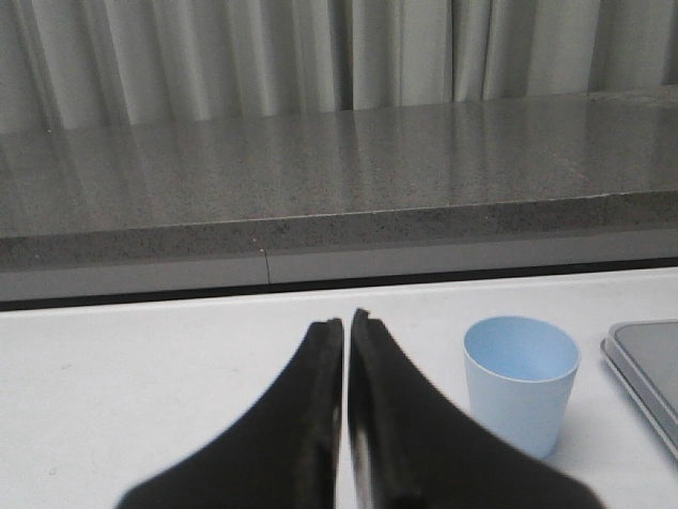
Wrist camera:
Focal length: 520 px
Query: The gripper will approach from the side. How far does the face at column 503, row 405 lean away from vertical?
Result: 6°.
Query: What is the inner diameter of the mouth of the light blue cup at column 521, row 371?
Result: 70 millimeters.
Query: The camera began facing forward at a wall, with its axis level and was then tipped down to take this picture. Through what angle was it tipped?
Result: 26°.
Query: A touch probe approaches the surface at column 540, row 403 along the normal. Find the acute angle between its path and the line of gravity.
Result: 84°.
